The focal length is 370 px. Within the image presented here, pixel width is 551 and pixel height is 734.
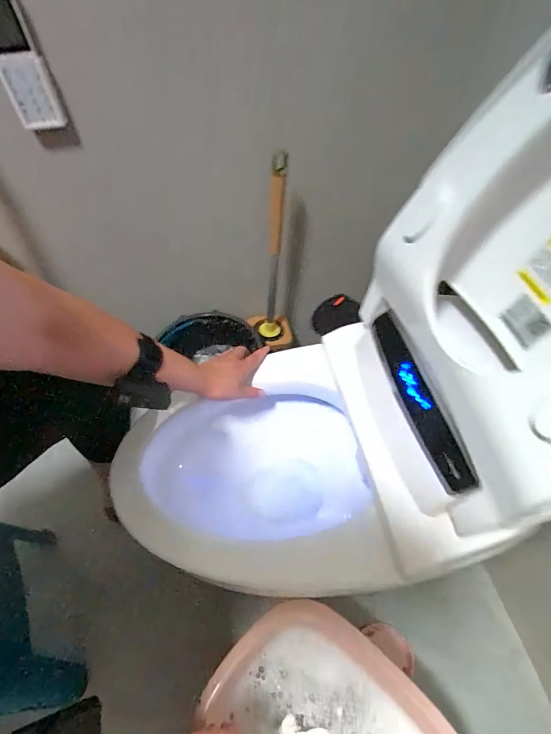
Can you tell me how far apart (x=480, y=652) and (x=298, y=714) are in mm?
367

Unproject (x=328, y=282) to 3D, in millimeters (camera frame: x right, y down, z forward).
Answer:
(121, -191, 895)

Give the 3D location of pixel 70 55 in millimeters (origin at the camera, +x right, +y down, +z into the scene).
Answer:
(-262, -393, 501)

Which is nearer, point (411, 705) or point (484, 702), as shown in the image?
point (411, 705)

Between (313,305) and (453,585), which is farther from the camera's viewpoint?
(313,305)

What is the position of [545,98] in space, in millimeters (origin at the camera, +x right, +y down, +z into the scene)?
(243, -239, 366)

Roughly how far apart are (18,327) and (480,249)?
558 mm

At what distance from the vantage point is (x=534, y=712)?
0.604m

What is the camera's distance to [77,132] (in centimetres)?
61.9

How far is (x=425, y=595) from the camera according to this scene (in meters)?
0.722

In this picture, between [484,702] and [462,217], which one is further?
[484,702]

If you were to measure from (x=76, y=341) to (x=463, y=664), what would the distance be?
86.5cm

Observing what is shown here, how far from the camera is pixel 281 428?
720 millimetres

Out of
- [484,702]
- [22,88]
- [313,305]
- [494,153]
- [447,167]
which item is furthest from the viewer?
[313,305]

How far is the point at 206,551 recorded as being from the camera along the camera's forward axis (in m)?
0.489

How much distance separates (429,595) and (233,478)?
457mm

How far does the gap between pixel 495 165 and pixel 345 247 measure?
376mm

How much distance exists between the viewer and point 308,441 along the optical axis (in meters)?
0.715

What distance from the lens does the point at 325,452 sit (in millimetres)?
706

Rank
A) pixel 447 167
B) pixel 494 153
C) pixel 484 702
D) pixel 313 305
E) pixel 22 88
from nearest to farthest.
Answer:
pixel 494 153, pixel 447 167, pixel 22 88, pixel 484 702, pixel 313 305

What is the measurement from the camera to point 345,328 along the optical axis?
0.673m

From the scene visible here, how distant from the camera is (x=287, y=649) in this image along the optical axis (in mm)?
592

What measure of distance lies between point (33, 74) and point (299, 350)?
1.805 feet
